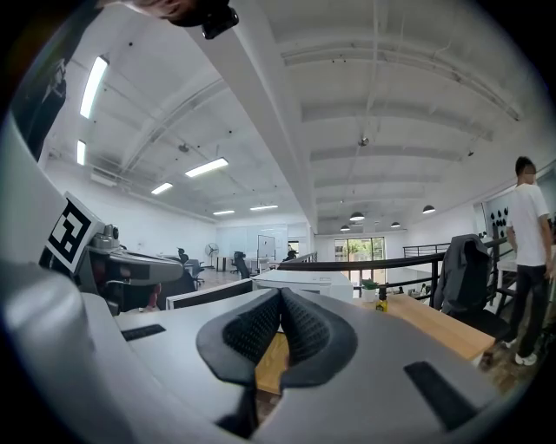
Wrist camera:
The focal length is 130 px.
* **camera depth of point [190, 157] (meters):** 3.71
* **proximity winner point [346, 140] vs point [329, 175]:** point [346, 140]
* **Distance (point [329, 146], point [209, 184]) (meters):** 5.25
